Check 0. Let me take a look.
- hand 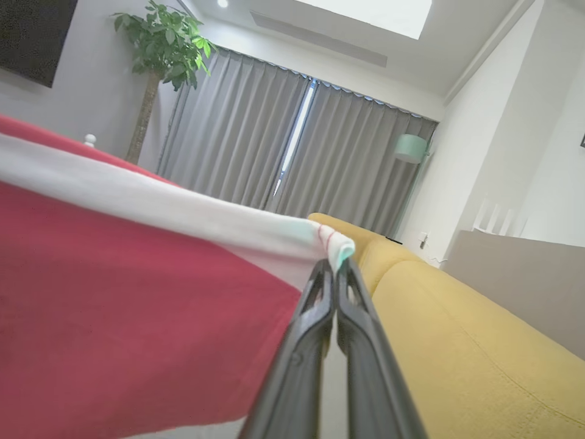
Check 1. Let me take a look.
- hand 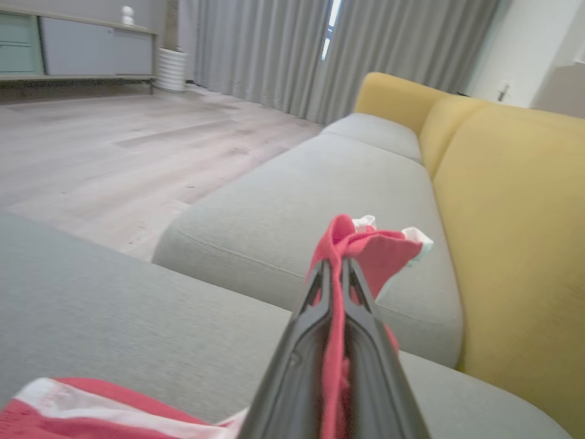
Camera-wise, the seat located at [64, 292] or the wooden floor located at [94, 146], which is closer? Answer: seat
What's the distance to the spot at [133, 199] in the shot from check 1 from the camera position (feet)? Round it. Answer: 4
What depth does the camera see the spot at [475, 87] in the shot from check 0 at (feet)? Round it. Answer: 7
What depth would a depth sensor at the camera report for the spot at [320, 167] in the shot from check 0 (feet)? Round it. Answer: 12
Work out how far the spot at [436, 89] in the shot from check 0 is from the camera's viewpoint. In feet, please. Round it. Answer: 11
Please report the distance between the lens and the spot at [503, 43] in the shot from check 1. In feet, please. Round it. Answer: 7
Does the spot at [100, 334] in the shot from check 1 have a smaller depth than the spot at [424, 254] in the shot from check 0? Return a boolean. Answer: true
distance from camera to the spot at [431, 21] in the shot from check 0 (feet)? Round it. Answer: 8
